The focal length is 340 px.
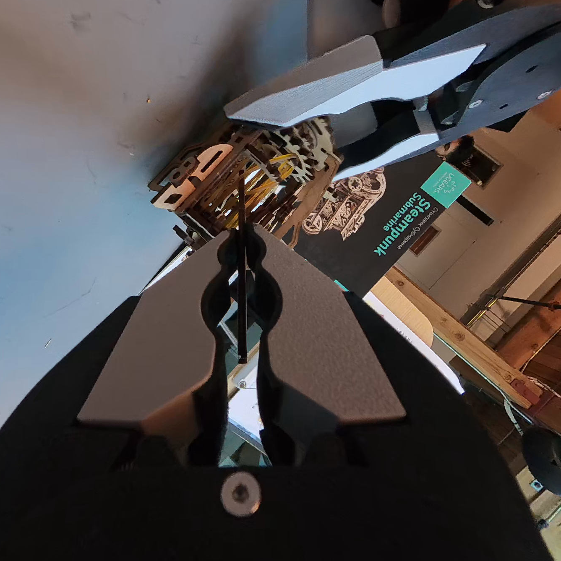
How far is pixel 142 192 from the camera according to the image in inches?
6.58

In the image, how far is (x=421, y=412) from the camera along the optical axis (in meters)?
0.070

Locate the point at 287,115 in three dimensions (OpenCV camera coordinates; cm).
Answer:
(0.2, -7.2, 14.4)

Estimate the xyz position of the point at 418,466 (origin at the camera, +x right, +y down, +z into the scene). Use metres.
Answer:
(0.022, 0.031, 0.062)

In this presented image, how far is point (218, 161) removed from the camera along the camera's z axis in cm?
14.9

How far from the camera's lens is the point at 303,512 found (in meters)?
0.051

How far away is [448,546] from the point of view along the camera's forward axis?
5.0cm

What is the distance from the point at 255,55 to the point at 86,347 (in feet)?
0.525

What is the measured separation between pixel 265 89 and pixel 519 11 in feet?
0.298

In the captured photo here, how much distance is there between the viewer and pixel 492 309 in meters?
4.735

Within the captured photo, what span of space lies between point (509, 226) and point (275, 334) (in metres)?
5.532

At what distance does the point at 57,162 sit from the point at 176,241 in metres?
0.156

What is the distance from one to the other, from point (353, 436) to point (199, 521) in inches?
1.20

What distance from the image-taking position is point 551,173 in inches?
183.51

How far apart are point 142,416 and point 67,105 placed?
9.5cm

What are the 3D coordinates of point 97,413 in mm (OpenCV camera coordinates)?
(-36, 26, 64)

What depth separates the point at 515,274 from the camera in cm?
468.0

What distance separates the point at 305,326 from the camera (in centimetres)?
8.7
